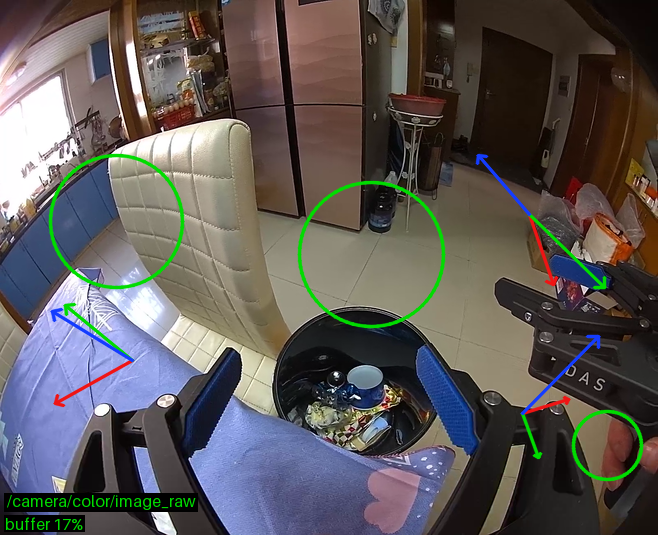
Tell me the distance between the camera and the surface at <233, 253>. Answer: Somewhere near 30.8 centimetres.
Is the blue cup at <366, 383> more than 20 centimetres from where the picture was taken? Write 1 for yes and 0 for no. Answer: 1
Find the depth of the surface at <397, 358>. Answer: Approximately 42.8 centimetres.
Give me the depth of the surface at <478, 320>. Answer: About 111.8 centimetres from the camera.
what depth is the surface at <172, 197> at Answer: 31.2 centimetres from the camera.
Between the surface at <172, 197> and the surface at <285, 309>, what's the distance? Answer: About 95.3 centimetres.
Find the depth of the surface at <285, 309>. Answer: Approximately 122.6 centimetres.
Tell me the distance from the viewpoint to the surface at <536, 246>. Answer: It's 132.7 centimetres away.
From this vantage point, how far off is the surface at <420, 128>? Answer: It's about 130.2 centimetres away.
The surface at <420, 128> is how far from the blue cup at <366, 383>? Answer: Approximately 151.0 centimetres.
